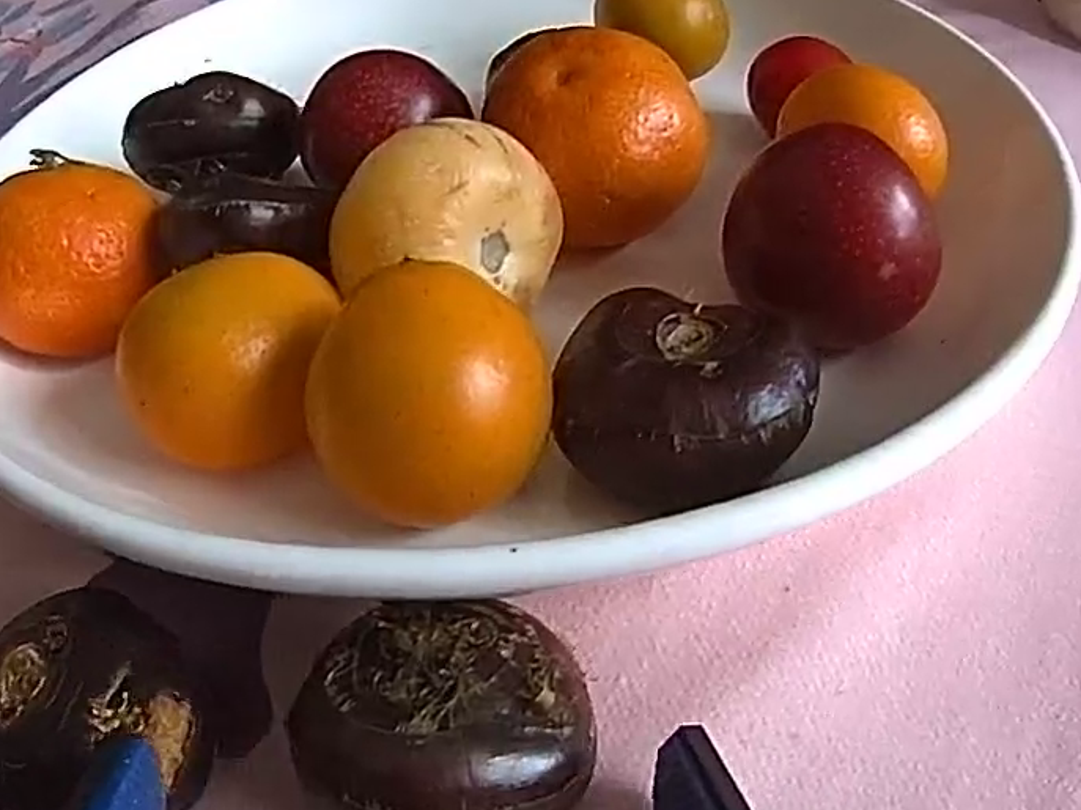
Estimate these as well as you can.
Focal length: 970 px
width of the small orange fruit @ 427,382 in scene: 35 millimetres
